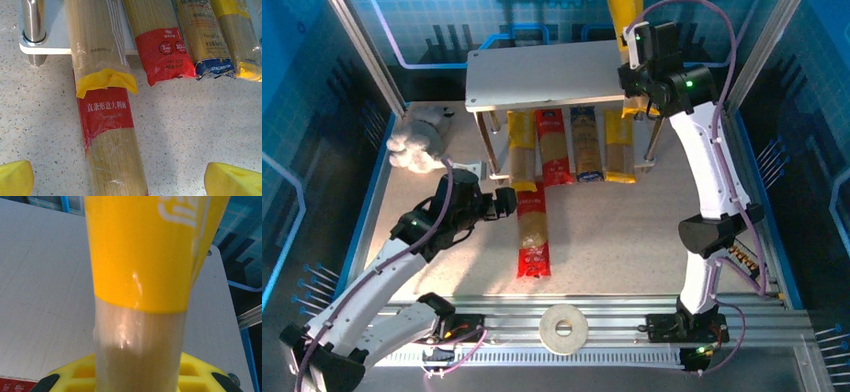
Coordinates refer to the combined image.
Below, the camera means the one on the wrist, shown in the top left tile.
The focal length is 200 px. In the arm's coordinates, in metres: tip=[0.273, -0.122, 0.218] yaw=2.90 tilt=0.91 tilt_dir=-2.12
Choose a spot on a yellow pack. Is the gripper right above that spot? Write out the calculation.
Yellow pack: at (92, 23)
Spot straight below the gripper: (63, 175)
Gap right in the image ≈ 0.004 m
Gap up in the image ≈ 0.179 m
Image right, in the arm's axes = (cos(yaw), sin(yaw)) = (cos(2.90), sin(2.90)) = (-0.971, 0.239)
Image up, in the arm's axes = (-sin(yaw), cos(yaw)) = (-0.239, -0.971)
Move = gap right · image right + gap up · image up = 0.004 · (-0.971, 0.239) + 0.179 · (-0.239, -0.971) = (-0.047, -0.173) m
Target = tip + move = (0.273, -0.122) + (-0.047, -0.173) = (0.226, -0.295) m
Length of the move = √((-0.047)² + (-0.173)²) = 0.179 m
Lined up (within 0.02 m)? 0.179 ≥ 0.02, so no
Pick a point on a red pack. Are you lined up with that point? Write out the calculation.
Red pack: at (156, 32)
Spot straight below the gripper: (63, 175)
Gap right in the image ≈ 0.096 m
Gap up in the image ≈ 0.190 m
Image right, in the arm's axes = (cos(yaw), sin(yaw)) = (cos(2.90), sin(2.90)) = (-0.971, 0.239)
Image up, in the arm's axes = (-sin(yaw), cos(yaw)) = (-0.239, -0.971)
Move = gap right · image right + gap up · image up = 0.096 · (-0.971, 0.239) + 0.190 · (-0.239, -0.971) = (-0.139, -0.162) m
Target = tip + move = (0.273, -0.122) + (-0.139, -0.162) = (0.134, -0.284) m
Length of the move = √((-0.139)² + (-0.162)²) = 0.213 m
Lined up (within 0.02 m)? 0.213 ≥ 0.02, so no
